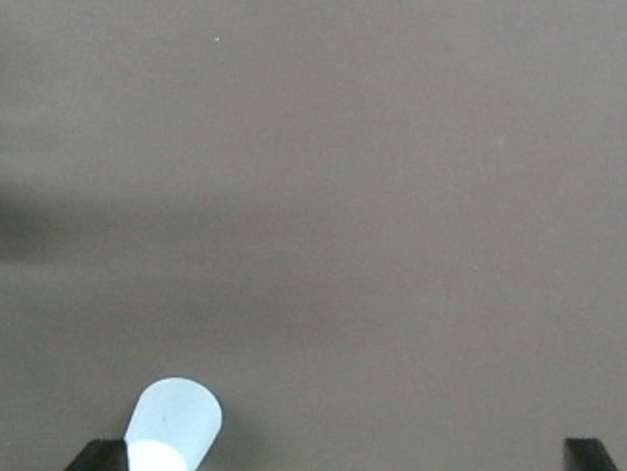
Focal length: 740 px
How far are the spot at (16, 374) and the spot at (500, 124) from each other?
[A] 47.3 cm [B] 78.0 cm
A
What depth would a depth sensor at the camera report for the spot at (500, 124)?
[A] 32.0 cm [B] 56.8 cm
B
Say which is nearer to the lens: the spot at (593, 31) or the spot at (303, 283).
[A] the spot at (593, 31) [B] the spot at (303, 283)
A
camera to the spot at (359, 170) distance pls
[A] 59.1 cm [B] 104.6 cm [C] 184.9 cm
A
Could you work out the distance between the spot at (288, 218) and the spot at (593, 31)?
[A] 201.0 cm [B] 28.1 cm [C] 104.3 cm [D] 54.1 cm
B
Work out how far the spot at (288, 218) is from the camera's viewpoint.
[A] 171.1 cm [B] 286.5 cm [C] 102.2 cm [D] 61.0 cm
D
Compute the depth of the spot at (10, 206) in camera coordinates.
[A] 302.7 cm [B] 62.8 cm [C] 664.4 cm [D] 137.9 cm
B
